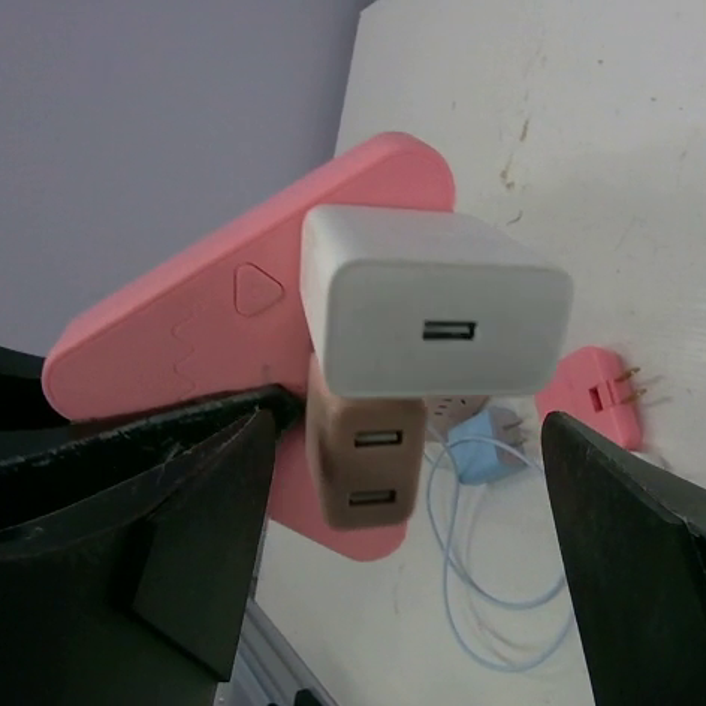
1. Is the end effector positioned to the right of the small pink connector @ (591, 388)? (yes/no)
No.
2. In the camera view, which way is the white plug @ (428, 305) from the small pink connector @ (591, 388): left or right?
Left.
3. Thinking about the small pink connector @ (591, 388), would the white plug @ (428, 305) need to go farther away from the camera or closer to the camera to end up in the same spot?
Farther.
